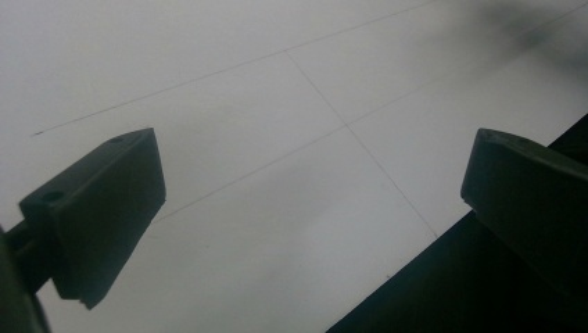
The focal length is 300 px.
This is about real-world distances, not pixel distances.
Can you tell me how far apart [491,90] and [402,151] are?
0.454ft

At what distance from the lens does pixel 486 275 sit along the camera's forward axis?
0.679 feet

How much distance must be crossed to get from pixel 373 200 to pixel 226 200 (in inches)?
4.09

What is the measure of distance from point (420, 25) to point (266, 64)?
7.41 inches

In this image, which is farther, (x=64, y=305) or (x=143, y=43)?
(x=143, y=43)

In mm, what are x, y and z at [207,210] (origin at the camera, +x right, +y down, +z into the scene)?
(-56, 28, 193)

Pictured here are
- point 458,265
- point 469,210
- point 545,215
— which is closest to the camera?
point 545,215

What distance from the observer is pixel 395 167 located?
235mm

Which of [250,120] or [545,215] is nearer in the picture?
[545,215]

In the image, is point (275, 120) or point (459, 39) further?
point (459, 39)

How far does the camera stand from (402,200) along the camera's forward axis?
0.730 feet

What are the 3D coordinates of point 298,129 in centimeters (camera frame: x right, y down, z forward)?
(0.4, -2.9, 23.6)

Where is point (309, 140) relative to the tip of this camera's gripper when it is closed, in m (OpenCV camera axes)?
(0.007, -0.015, 0.125)

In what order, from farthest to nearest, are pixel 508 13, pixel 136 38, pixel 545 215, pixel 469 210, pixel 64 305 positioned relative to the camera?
pixel 508 13
pixel 136 38
pixel 469 210
pixel 64 305
pixel 545 215

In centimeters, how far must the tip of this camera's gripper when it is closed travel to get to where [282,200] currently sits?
10.2

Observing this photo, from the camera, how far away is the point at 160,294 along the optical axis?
166mm

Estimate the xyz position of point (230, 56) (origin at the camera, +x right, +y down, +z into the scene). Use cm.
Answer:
(-5.5, -9.5, 25.9)

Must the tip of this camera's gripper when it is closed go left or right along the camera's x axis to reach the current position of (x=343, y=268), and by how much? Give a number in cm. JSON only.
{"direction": "right", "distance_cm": 2.6}

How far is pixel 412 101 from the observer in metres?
0.272

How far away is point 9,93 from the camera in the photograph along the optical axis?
0.206 m

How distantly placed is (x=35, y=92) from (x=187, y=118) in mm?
106

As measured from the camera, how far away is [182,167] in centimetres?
20.4

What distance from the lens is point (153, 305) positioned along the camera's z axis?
0.163 m

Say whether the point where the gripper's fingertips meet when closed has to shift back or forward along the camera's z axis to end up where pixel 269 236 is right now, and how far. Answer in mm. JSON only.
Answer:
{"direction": "forward", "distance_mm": 84}

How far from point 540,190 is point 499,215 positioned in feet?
0.044

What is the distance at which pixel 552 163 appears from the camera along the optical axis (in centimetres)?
6.7

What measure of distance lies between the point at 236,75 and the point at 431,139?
17.3 centimetres
